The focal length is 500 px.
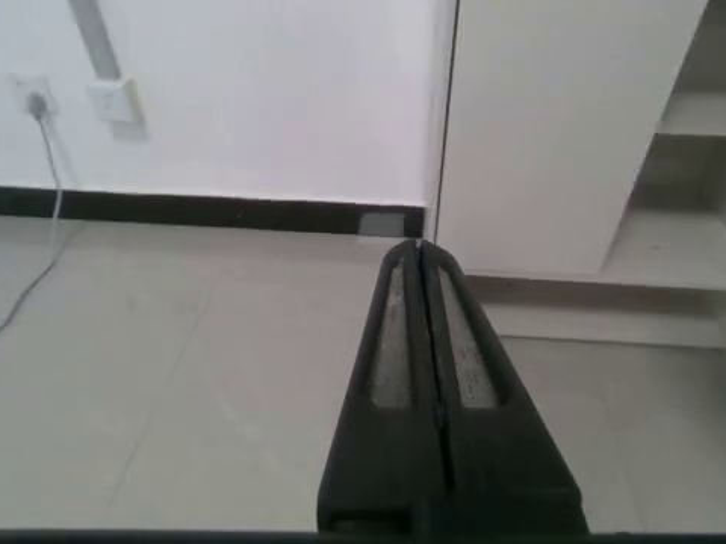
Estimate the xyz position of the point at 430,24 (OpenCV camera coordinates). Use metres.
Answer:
(0.107, -0.398, 0.793)

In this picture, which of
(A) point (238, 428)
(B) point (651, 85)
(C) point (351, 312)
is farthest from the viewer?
(C) point (351, 312)

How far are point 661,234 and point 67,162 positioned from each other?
1.143 meters

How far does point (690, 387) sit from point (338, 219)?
70.6 centimetres

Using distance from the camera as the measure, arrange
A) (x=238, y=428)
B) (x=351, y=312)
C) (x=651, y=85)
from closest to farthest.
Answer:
(x=651, y=85)
(x=238, y=428)
(x=351, y=312)

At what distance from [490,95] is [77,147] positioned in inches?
32.92

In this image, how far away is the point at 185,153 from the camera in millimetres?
986

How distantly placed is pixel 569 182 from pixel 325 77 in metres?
0.462

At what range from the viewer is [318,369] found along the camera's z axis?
2.624 ft

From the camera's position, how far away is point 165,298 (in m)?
0.919

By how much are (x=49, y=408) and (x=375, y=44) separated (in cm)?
77.6

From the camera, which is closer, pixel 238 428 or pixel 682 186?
pixel 238 428

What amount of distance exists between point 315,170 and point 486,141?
0.444 metres

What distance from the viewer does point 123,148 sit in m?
0.991

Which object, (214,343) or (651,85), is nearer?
(651,85)

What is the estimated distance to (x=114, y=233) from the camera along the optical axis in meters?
1.055

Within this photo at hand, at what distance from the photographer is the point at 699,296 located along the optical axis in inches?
33.77

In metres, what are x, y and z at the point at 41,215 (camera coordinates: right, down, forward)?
(-0.710, -0.125, 1.098)

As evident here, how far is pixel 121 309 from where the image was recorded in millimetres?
899

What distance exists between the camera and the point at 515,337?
2.777 ft

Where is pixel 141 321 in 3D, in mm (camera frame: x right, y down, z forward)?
(-394, 88, 880)

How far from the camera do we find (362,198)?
3.322 feet
